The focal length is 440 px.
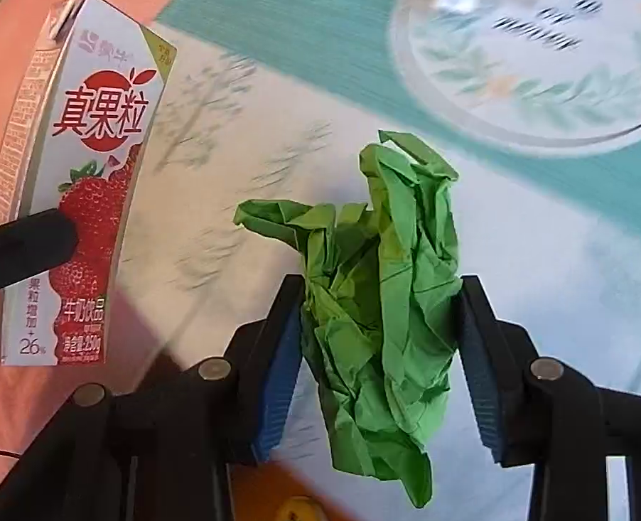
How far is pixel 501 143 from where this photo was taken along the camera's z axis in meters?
0.189

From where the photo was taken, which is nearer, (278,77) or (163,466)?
(163,466)

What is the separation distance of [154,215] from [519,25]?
249 millimetres

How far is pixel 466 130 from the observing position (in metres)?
0.198

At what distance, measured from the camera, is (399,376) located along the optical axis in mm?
102

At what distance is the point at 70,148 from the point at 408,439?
6.22 inches

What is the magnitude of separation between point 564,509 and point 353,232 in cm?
8.2

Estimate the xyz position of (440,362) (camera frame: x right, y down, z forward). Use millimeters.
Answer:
(30, 27, 108)

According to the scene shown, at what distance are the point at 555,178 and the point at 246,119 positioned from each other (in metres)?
0.180

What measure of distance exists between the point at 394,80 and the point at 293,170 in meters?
0.075

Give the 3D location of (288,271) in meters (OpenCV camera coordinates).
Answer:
(-0.015, 0.006, 0.214)

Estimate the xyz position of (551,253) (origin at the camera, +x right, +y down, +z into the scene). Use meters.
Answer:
(0.097, 0.000, 0.168)

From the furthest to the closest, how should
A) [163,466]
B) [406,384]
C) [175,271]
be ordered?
1. [175,271]
2. [406,384]
3. [163,466]

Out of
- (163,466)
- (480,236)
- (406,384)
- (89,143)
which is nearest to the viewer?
(163,466)

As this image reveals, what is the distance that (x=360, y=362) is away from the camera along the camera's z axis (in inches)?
4.08

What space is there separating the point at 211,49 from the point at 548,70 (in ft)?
0.778

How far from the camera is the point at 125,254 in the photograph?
10.37 inches

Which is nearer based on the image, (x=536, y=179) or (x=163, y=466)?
(x=163, y=466)

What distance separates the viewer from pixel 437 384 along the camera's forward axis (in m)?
0.109

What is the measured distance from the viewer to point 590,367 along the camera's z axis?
14.9cm

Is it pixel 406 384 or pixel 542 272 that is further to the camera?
pixel 542 272

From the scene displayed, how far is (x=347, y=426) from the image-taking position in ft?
0.347

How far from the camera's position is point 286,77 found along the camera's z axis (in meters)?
0.254
